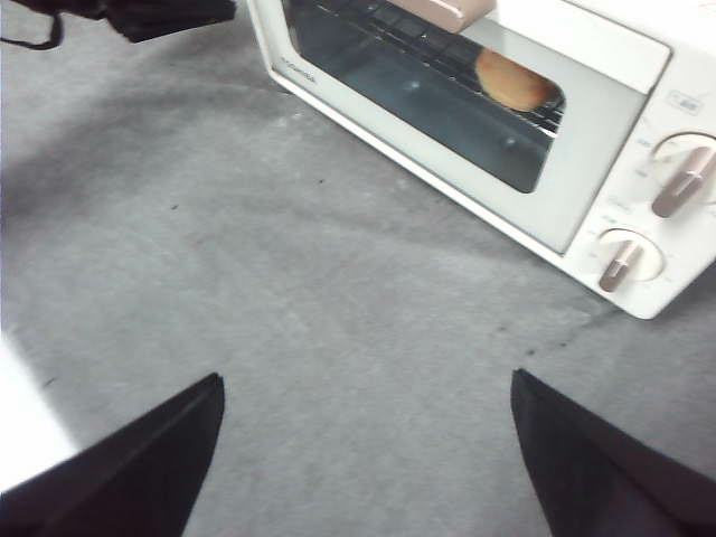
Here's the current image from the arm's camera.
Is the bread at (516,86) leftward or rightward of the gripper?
Right.
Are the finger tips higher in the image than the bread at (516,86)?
No.
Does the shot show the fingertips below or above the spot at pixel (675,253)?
Below.
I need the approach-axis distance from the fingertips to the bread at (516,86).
218 mm.
